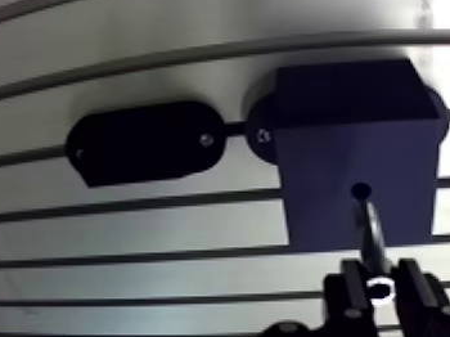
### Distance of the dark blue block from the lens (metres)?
Roughly 0.210 m from the viewpoint.

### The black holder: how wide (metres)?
Roughly 0.045 m.

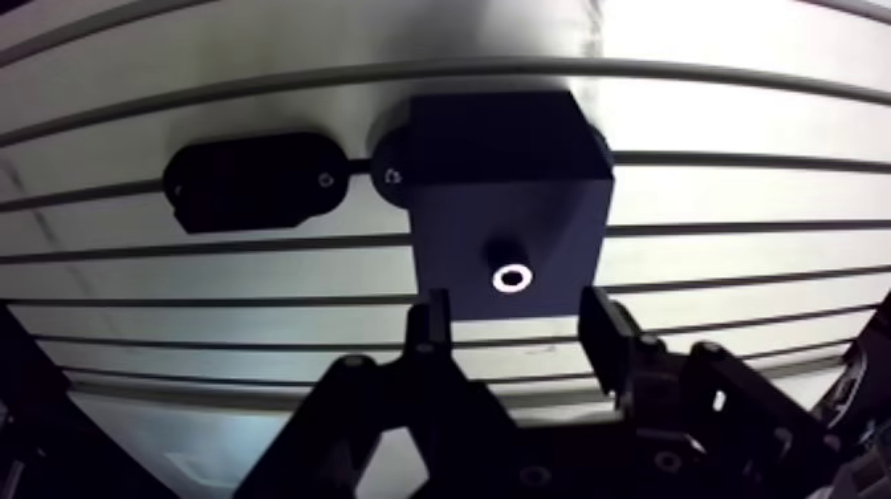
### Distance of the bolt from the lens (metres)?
Roughly 0.195 m from the viewpoint.

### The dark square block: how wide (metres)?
Roughly 0.075 m.

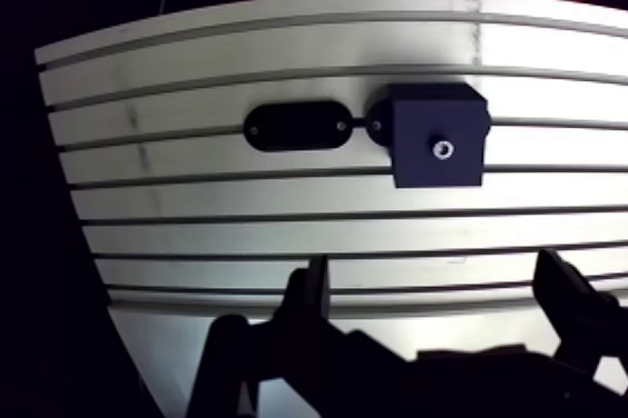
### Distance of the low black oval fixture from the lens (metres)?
Roughly 0.385 m from the viewpoint.

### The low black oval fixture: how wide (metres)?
Roughly 0.046 m.

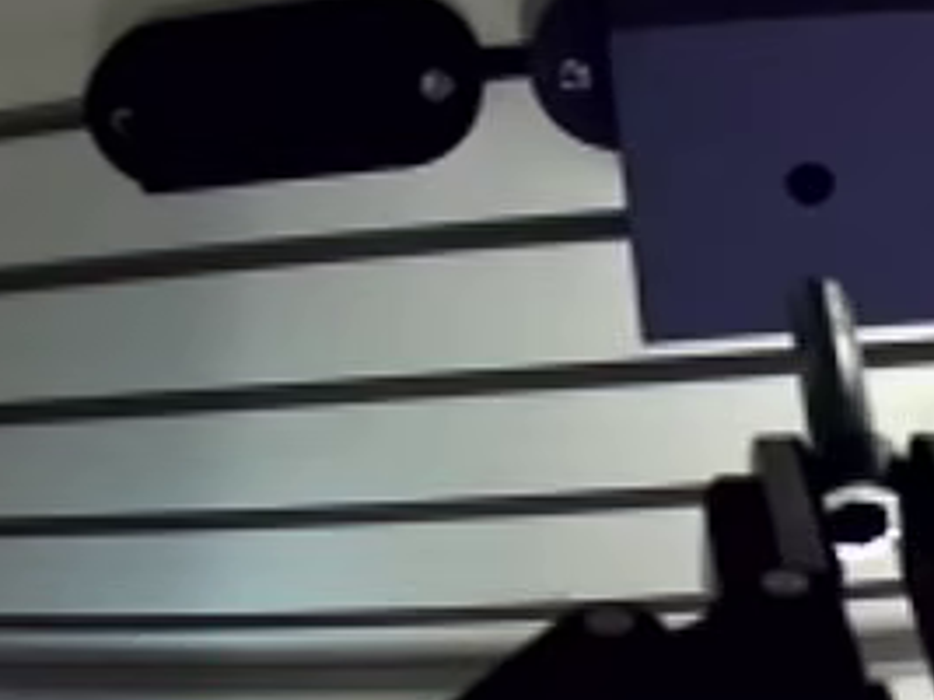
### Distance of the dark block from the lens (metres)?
Roughly 0.256 m from the viewpoint.

